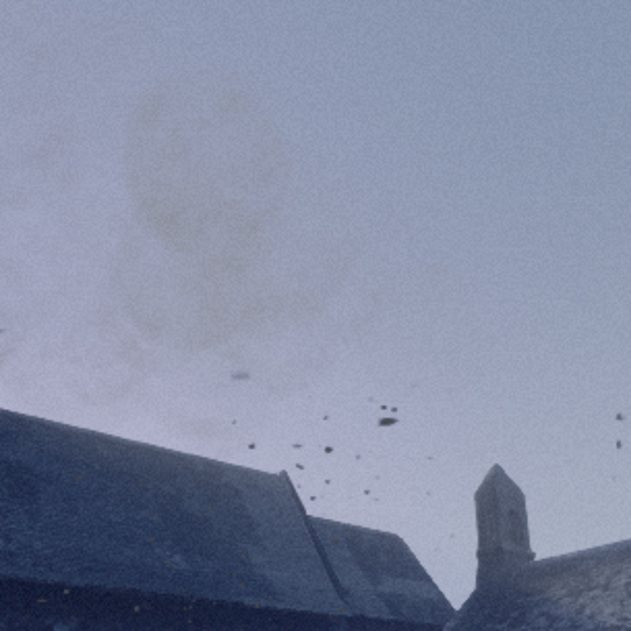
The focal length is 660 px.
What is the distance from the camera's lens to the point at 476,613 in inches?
820

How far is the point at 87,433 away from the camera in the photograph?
2353 centimetres

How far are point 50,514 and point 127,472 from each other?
3.77 metres

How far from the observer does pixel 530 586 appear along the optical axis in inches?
800

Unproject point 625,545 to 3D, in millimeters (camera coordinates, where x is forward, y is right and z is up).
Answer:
(19273, 9896, -7404)

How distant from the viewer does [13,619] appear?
15.9 meters

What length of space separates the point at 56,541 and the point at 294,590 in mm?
7441

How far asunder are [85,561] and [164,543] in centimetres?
274

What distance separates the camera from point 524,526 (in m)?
23.7

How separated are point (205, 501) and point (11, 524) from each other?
267 inches

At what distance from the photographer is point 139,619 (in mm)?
17411

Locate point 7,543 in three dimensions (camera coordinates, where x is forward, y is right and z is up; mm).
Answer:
(17116, -7844, -6037)

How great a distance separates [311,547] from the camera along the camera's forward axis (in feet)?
77.0

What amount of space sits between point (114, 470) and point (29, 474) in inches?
112

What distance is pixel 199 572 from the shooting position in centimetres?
1943

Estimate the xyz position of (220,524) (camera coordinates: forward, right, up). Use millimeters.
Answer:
(22179, -3194, -7355)

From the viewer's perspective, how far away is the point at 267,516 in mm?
24024

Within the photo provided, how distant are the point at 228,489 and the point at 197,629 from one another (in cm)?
678
